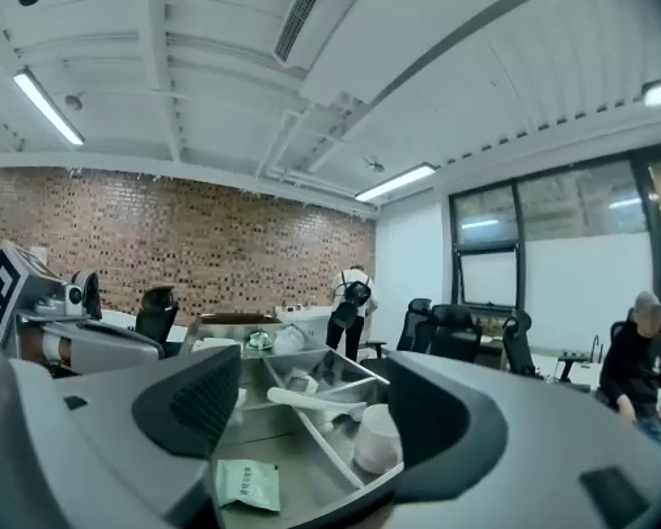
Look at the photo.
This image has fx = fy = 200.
| farther from lens, the spot at pixel (228, 199) or the spot at pixel (164, 287) | spot at pixel (228, 199) |
| farther from viewpoint the spot at pixel (145, 223) vs the spot at pixel (360, 93) | spot at pixel (145, 223) |
| the spot at pixel (454, 341) or the spot at pixel (234, 278) in front | spot at pixel (454, 341) |
